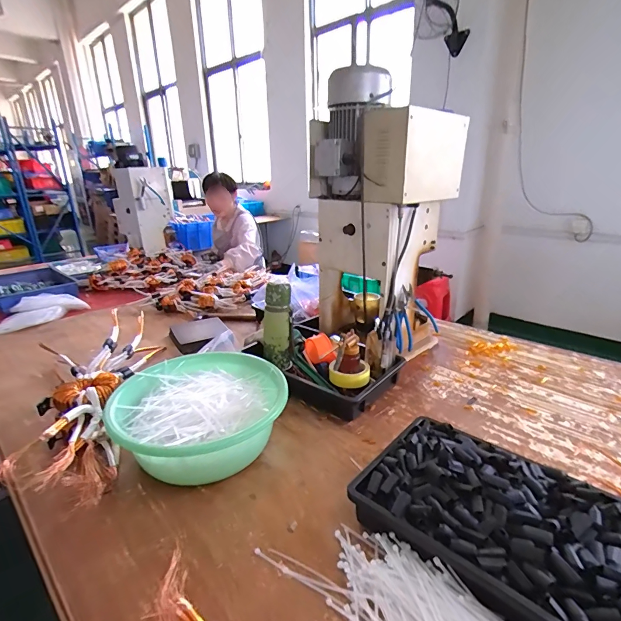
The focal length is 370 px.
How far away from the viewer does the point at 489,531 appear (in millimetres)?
465

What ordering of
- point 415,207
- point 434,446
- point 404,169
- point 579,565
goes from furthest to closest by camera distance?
1. point 415,207
2. point 404,169
3. point 434,446
4. point 579,565

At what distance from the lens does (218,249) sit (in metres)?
2.165

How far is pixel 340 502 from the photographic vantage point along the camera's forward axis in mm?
594

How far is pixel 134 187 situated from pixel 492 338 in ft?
5.286

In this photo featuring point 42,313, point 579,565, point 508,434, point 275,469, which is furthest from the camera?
point 42,313

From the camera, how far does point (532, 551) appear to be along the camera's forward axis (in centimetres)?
43.8

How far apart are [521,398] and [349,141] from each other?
726mm

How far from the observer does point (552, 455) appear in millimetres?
689

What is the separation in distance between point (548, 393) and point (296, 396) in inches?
23.16

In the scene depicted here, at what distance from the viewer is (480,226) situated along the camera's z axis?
101.59 inches

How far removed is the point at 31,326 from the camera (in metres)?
1.205

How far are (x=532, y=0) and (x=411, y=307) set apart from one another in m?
2.134

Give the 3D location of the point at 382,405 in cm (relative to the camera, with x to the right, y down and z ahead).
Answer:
(16.4, 21.6, 84.9)

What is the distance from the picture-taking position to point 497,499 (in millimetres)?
498

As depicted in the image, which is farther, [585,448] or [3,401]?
[3,401]

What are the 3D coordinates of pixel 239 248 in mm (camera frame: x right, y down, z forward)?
(-341, -299, 1797)

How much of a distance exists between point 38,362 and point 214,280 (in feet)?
2.082

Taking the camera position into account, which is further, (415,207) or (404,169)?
(415,207)

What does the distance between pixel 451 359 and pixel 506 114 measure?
6.642 feet

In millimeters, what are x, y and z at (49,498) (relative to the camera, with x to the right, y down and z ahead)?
(-412, 297, 591)

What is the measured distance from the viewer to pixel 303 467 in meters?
0.667

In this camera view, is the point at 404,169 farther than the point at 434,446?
Yes
